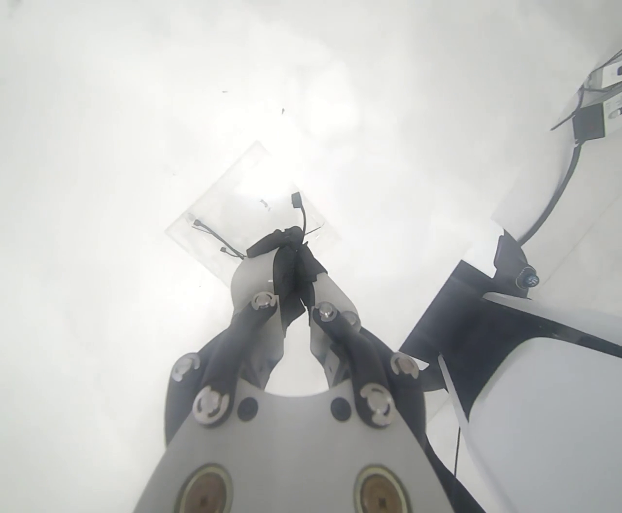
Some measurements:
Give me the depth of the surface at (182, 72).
approx. 16.8 centimeters
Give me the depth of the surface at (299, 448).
approx. 5.1 centimeters
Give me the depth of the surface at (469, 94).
approx. 19.5 centimeters
